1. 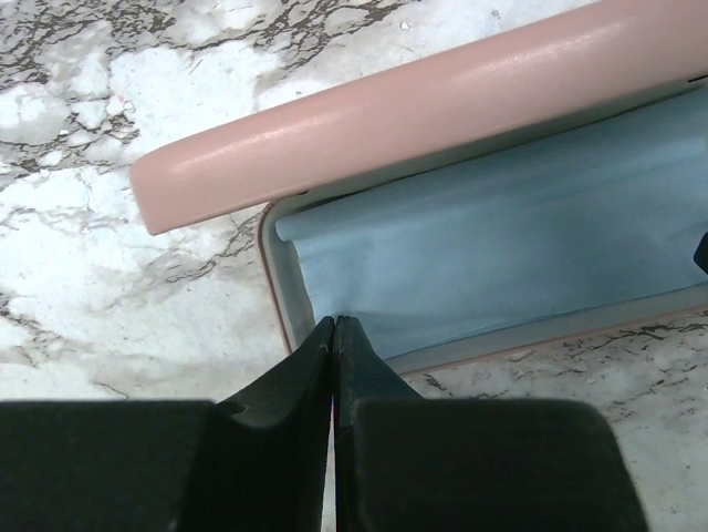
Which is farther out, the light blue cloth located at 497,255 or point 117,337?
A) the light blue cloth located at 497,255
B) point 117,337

B

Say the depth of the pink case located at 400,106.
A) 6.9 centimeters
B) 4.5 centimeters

A

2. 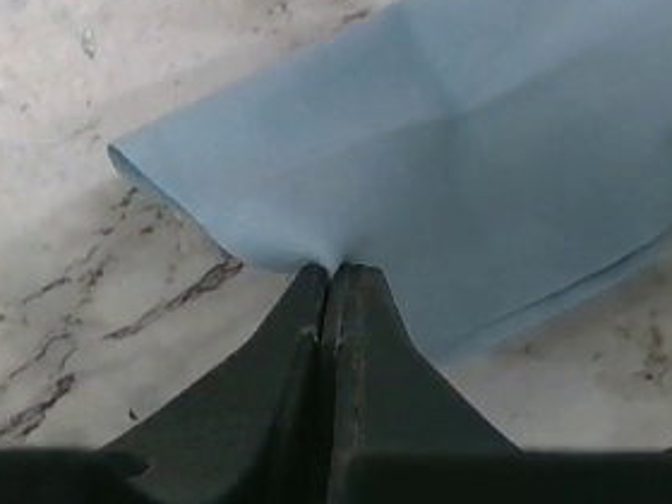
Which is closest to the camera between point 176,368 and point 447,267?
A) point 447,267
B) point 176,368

A

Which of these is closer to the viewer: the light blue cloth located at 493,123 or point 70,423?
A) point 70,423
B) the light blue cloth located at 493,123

B

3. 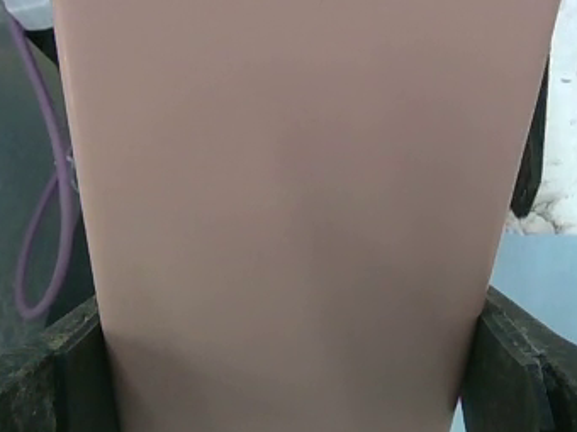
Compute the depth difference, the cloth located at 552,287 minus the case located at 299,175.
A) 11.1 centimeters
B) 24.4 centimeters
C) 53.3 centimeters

B

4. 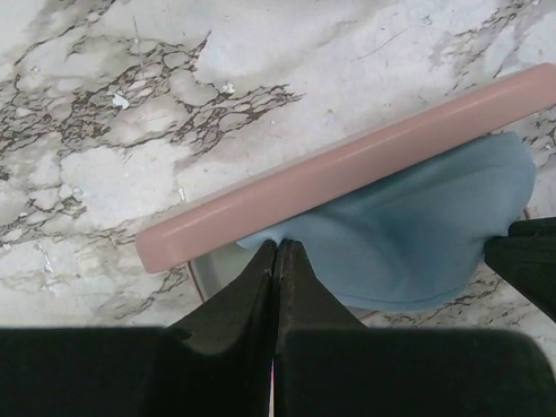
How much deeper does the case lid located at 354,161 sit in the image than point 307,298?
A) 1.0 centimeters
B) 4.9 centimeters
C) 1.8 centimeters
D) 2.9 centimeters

B

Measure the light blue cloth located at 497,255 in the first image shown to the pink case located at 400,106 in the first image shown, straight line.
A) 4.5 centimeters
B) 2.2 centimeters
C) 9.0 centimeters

C

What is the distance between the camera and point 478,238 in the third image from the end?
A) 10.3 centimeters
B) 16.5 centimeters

B

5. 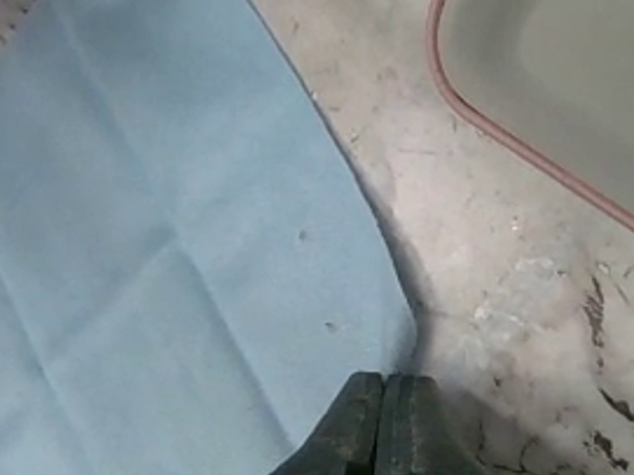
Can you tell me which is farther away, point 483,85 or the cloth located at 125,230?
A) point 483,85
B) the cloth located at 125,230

B

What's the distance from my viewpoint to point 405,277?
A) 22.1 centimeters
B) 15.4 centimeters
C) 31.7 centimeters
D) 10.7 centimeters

B

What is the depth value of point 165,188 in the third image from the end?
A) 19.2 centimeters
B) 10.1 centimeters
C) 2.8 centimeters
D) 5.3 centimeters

B

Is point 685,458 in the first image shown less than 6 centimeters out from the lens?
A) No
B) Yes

A

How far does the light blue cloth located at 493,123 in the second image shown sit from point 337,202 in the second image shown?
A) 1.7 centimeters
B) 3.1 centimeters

B

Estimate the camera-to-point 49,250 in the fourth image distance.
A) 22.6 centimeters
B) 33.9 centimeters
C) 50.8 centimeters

A

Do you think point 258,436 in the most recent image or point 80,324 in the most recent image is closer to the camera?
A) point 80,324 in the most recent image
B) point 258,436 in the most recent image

B

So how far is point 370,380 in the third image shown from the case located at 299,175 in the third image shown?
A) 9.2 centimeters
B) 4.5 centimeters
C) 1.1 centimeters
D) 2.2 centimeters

B

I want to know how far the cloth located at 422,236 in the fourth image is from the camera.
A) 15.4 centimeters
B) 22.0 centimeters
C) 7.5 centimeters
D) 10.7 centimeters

A

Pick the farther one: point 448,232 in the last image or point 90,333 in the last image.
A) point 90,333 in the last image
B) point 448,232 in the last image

A

